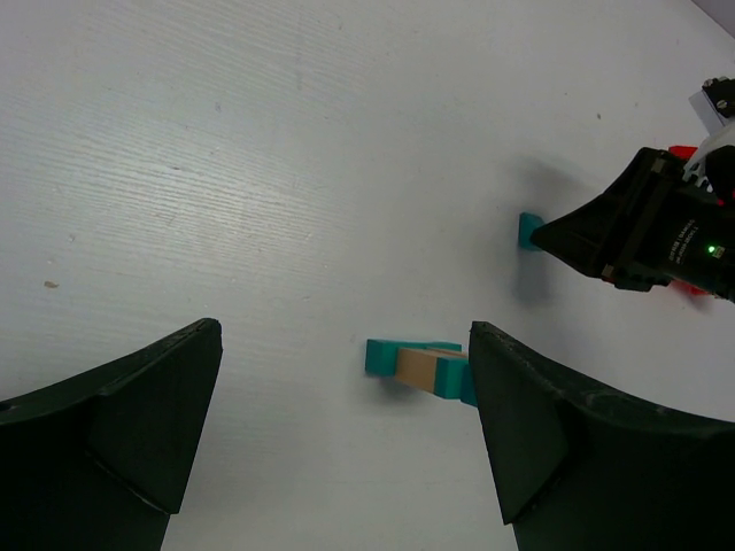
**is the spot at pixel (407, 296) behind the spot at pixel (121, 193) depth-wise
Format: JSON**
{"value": true}

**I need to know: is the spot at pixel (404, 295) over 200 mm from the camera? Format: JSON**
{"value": true}

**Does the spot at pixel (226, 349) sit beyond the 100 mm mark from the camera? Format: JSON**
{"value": true}

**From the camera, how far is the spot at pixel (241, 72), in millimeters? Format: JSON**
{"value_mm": 312}

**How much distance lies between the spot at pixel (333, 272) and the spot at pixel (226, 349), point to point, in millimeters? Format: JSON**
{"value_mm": 95}

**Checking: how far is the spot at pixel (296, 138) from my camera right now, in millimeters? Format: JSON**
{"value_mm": 330}

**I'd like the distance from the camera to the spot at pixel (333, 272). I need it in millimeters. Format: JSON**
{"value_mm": 341}

